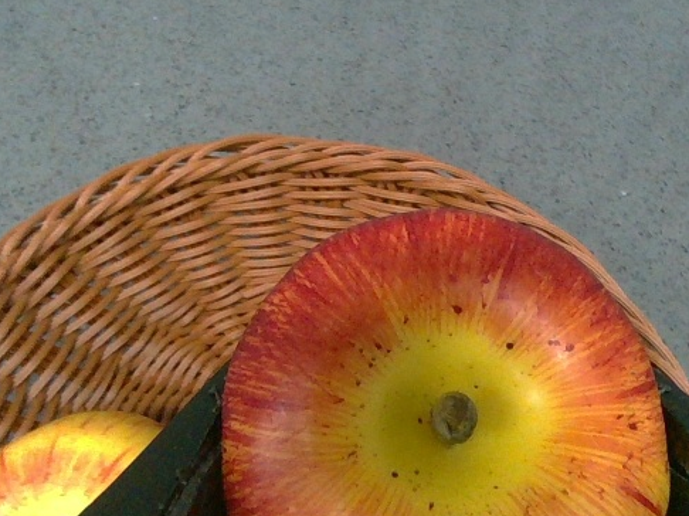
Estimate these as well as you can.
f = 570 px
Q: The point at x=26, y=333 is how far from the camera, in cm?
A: 18.6 cm
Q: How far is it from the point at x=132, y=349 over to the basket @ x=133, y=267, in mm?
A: 32 mm
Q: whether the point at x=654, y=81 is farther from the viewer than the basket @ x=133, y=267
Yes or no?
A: Yes
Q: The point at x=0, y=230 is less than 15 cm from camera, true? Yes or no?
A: No
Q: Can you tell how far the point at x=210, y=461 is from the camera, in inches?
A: 2.9 in
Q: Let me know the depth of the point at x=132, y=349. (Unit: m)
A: 0.213 m
